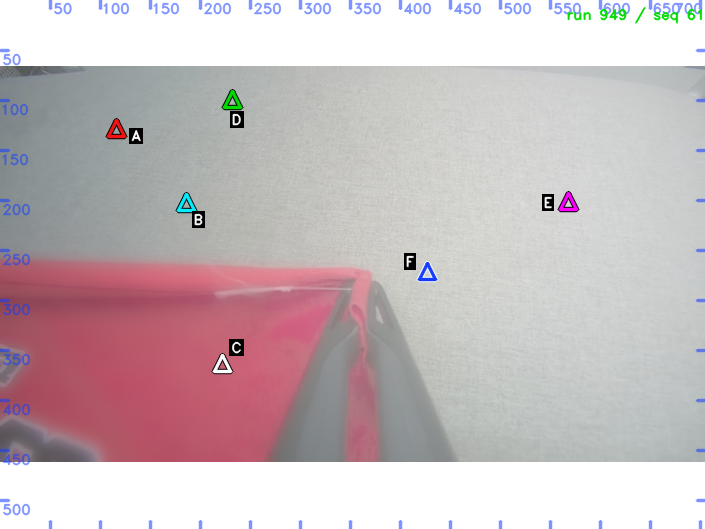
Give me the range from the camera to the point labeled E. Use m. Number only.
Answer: 0.170
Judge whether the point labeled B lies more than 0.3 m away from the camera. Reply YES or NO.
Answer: NO
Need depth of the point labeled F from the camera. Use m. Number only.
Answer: 0.155
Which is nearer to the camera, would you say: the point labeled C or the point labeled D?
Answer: point labeled C
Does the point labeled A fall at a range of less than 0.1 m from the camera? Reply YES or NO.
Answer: NO
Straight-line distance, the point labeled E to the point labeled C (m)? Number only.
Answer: 0.229
